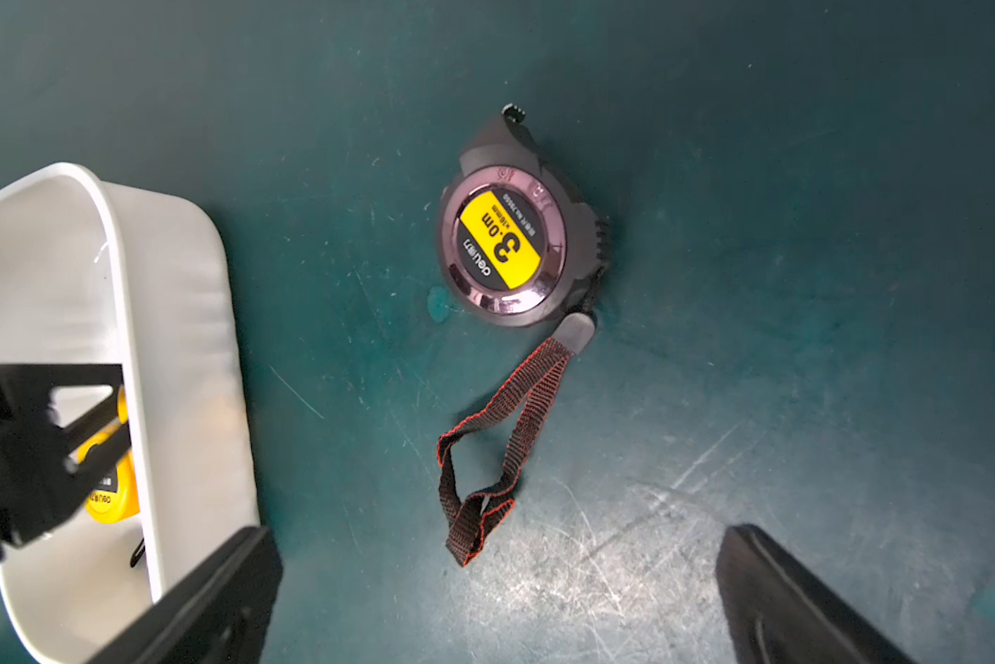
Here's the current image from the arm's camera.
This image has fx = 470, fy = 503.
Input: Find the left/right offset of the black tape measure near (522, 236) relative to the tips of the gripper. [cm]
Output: 1.1 cm to the right.
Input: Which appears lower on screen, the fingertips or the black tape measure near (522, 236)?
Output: The fingertips.
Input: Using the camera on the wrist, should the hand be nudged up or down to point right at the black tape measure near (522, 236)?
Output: Up.
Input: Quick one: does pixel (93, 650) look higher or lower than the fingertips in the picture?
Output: Lower.
